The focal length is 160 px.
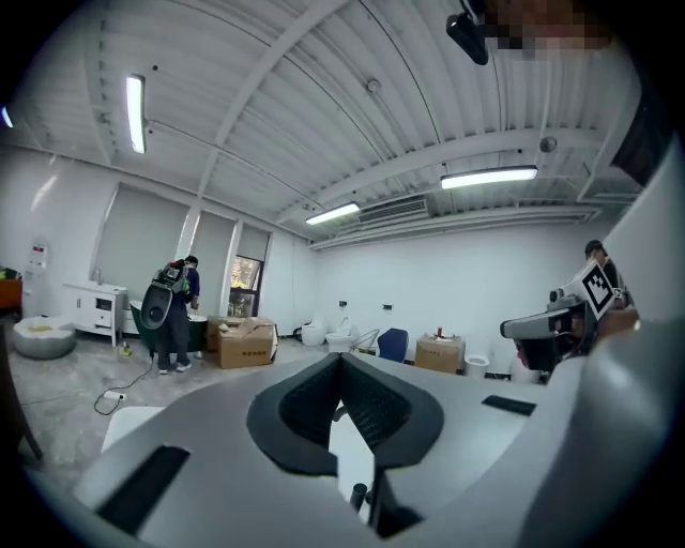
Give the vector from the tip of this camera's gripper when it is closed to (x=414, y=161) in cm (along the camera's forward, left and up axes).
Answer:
(142.7, -87.6, 138.4)

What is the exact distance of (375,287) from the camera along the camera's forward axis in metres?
3.370

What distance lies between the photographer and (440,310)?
8.160 ft

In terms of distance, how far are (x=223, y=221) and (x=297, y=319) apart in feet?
9.587

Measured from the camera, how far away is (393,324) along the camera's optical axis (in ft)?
9.775

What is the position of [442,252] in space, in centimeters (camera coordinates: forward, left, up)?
(261.2, -188.5, 42.7)

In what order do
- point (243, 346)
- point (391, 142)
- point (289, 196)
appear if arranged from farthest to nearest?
point (289, 196)
point (243, 346)
point (391, 142)

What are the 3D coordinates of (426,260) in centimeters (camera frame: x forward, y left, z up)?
(278.0, -164.0, 27.9)

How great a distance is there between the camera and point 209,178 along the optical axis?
1885 millimetres

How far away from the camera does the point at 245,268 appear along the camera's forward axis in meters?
3.357

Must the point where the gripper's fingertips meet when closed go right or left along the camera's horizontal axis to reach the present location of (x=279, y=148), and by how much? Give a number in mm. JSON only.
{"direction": "left", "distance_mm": 739}

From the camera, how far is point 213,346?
81.34 inches

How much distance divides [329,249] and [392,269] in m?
1.933

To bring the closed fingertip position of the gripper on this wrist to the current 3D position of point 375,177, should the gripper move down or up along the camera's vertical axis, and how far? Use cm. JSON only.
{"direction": "up", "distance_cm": 132.5}

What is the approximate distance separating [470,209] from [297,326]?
467.3 cm

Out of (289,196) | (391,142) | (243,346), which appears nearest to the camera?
(391,142)

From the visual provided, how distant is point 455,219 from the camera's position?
2171 millimetres

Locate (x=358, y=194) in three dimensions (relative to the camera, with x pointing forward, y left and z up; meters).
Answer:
(2.518, -0.326, 1.364)

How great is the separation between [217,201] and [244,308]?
236.7 cm

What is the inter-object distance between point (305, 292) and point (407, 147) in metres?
3.835

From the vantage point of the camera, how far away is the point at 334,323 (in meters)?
3.894

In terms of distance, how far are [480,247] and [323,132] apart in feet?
9.499

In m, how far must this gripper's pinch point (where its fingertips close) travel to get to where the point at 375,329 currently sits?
3.358

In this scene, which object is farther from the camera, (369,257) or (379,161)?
(369,257)

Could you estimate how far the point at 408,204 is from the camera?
2.335m

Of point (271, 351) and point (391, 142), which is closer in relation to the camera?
point (391, 142)

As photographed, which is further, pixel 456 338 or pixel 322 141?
pixel 456 338
